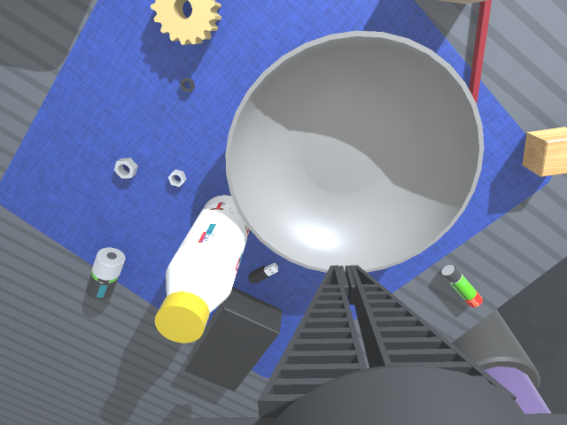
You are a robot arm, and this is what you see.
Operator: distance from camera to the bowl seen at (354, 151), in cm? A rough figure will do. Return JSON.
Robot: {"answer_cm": 29}
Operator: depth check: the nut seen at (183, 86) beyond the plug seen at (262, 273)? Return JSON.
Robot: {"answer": false}
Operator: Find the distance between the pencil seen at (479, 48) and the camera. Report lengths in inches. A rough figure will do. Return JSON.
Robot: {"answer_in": 10}
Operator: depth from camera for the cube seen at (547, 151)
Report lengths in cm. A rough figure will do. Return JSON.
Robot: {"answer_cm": 26}
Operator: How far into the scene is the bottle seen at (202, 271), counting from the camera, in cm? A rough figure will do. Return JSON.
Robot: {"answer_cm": 23}
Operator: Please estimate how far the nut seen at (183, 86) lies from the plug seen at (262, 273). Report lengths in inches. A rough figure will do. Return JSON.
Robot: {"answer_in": 7}
